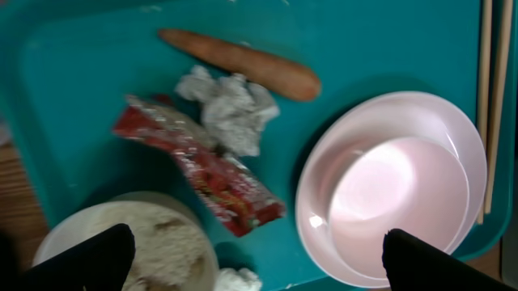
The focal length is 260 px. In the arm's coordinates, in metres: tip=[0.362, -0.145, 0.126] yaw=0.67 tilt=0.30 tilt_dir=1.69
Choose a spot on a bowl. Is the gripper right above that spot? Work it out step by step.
Bowl: pixel (67, 234)
Where the gripper would land: (238, 172)
Offset right in the picture ≈ -0.115 m
Offset up in the picture ≈ -0.043 m
Picture right, in the arm's axes = (cos(yaw), sin(yaw)) = (cos(0.67), sin(0.67)) = (0.784, 0.621)
Picture up, in the arm's axes = (-sin(yaw), cos(yaw)) = (-0.621, 0.784)
Move = offset right * picture right + offset up * picture up = -0.115 * (0.784, 0.621) + (-0.043) * (-0.621, 0.784) = (-0.063, -0.105) m
Target = tip + move = (0.362, -0.145) + (-0.063, -0.105) = (0.299, -0.250) m
Length of the move = sqrt((-0.063)^2 + (-0.105)^2) = 0.122 m
Lined up (within 0.02 m)? 0.122 >= 0.02, so no
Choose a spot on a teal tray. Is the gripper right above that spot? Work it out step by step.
Teal tray: pixel (83, 52)
Where the gripper would land: (238, 172)
Offset right in the picture ≈ -0.108 m
Offset up in the picture ≈ 0.081 m
Picture right, in the arm's axes = (cos(yaw), sin(yaw)) = (cos(0.67), sin(0.67)) = (0.784, 0.621)
Picture up, in the arm's axes = (-sin(yaw), cos(yaw)) = (-0.621, 0.784)
Move = offset right * picture right + offset up * picture up = -0.108 * (0.784, 0.621) + 0.081 * (-0.621, 0.784) = (-0.135, -0.004) m
Target = tip + move = (0.362, -0.145) + (-0.135, -0.004) = (0.227, -0.149) m
Length of the move = sqrt((-0.135)^2 + (-0.004)^2) = 0.135 m
Lined up (within 0.02 m)? 0.135 >= 0.02, so no
